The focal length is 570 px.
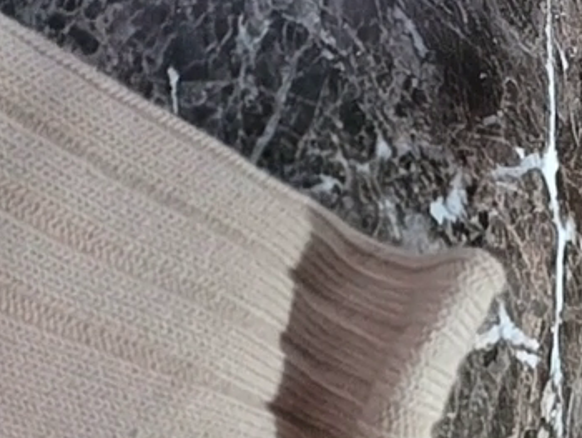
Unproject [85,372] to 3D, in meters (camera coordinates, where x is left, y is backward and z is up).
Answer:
(0.028, -0.071, -0.020)

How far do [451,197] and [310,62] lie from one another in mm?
56

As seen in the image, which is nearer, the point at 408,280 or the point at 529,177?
the point at 408,280

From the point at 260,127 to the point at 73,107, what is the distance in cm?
4.4

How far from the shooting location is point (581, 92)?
0.23 meters

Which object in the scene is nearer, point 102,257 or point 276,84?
point 102,257

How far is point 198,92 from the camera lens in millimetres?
102

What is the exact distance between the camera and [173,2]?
10.0 cm

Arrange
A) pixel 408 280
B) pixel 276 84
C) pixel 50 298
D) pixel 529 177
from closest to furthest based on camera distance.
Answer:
pixel 50 298
pixel 408 280
pixel 276 84
pixel 529 177

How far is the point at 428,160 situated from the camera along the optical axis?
0.14 metres

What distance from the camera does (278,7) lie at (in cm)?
11.6

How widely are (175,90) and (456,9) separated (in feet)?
0.34

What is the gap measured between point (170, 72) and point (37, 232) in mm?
42

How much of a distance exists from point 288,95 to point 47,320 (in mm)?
68

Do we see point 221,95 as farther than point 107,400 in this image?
Yes

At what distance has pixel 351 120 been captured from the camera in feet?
0.42

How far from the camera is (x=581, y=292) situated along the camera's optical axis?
7.92 inches

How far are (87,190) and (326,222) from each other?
0.144ft

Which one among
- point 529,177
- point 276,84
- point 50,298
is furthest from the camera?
point 529,177

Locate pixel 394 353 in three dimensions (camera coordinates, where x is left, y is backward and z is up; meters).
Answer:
(-0.016, -0.088, -0.021)

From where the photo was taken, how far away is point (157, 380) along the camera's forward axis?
0.08 metres

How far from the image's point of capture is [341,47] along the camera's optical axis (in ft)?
0.42

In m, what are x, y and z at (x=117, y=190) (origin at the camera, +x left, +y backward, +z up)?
(0.024, -0.077, 0.004)
